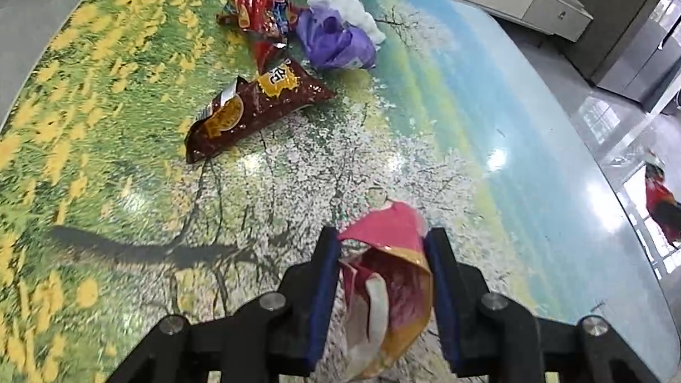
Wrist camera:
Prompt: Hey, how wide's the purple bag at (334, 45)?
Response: Around 4.4 centimetres

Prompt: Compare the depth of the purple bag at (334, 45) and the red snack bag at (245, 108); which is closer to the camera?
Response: The red snack bag

